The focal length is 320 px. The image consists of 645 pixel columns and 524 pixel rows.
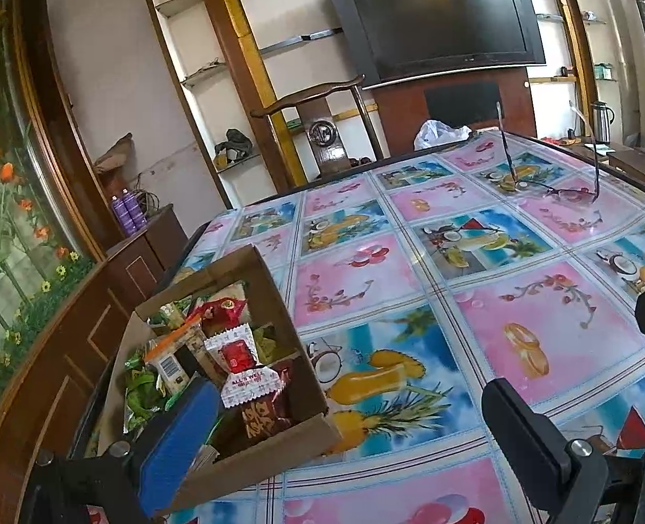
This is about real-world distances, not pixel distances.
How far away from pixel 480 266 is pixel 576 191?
0.698ft

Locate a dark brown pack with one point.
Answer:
(260, 417)

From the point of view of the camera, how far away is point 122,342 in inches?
12.67

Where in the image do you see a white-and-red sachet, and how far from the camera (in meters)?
[237,355], 0.197 meters

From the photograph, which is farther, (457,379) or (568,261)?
(568,261)

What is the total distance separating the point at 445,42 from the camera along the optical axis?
4.188ft

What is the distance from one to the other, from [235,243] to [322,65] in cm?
132.4

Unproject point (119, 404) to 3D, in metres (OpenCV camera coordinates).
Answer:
(-0.211, 0.138, 0.247)

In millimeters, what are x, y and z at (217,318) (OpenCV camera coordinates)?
(-103, 54, 292)

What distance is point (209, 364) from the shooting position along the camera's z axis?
9.15 inches

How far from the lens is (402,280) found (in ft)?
0.99

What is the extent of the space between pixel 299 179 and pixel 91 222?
113.4 cm

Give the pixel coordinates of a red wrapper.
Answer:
(222,309)

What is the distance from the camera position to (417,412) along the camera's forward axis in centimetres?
17.9

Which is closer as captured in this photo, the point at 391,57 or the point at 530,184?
the point at 530,184

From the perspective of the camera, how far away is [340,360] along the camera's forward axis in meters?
0.24

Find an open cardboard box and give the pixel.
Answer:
[275, 301]

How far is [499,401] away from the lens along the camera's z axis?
0.278 feet

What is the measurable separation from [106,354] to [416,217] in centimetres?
123.6

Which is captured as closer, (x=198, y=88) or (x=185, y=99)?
(x=185, y=99)

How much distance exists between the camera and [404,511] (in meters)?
0.13
